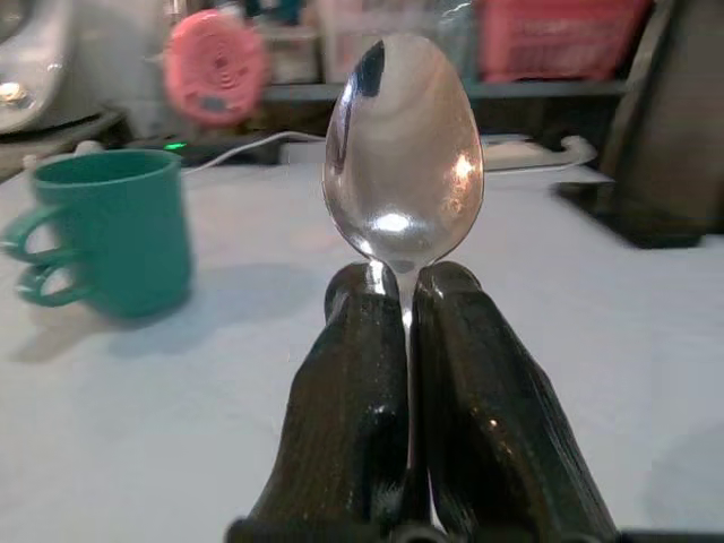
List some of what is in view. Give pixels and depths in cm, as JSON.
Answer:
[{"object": "spoon", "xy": [402, 152], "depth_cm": 11.1}, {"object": "mug", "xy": [108, 232], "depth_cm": 24.3}]

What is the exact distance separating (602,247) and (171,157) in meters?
0.342

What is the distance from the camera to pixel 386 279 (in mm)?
87

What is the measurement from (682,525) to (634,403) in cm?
6.4

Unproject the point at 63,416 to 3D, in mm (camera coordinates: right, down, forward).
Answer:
(-143, 73, 220)

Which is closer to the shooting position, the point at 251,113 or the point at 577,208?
the point at 577,208

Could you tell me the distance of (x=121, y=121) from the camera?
35.75 inches

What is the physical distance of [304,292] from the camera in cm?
31.9

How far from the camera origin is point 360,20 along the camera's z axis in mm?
625

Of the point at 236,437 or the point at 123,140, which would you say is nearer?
the point at 236,437

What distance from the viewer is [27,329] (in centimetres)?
27.9

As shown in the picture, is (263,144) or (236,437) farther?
(263,144)

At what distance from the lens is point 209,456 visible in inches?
7.85

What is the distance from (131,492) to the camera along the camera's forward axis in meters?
0.185

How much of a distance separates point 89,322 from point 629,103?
0.828 meters

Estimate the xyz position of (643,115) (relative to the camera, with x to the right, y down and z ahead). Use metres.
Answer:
(0.471, -0.249, 0.765)

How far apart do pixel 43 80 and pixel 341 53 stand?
447 millimetres

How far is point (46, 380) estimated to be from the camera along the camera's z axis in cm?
24.2
